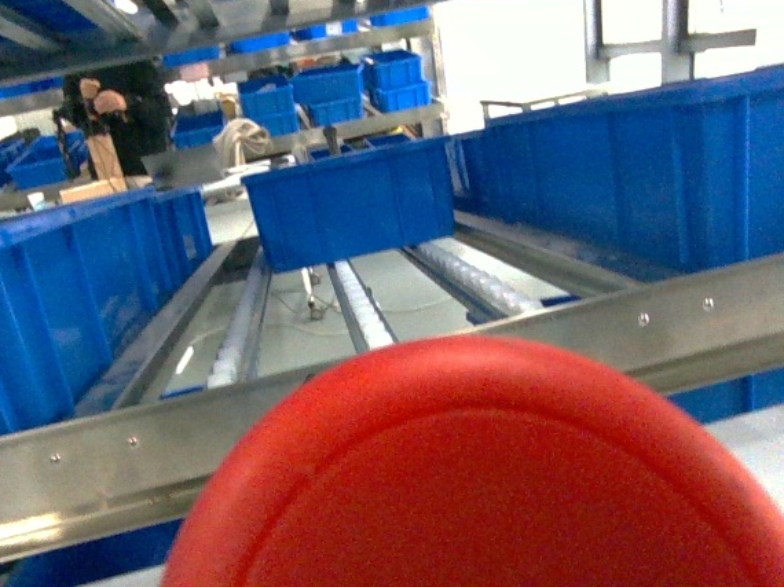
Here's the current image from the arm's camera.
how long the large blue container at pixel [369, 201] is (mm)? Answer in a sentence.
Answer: I'd guess 326 mm.
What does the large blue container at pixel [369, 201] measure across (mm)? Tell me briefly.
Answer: 165 mm wide.
